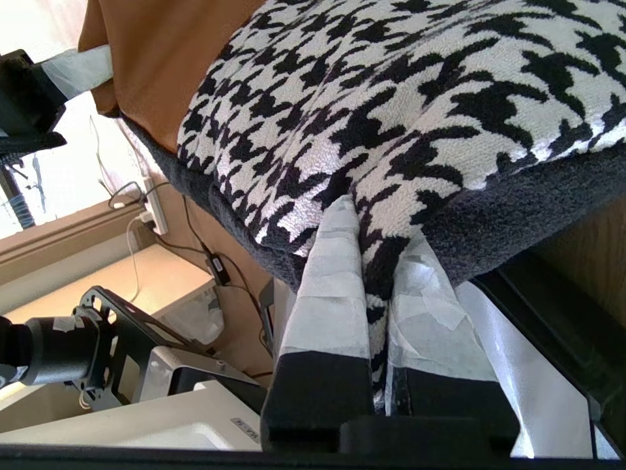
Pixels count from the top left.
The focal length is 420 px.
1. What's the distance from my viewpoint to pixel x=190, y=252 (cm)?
140.8 centimeters
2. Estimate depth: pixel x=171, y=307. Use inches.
49.9 inches
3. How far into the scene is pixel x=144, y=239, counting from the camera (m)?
1.561 meters
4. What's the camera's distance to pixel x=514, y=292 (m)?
0.357 meters
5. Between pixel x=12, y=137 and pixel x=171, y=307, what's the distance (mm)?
869 millimeters
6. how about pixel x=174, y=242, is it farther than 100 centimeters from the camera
yes
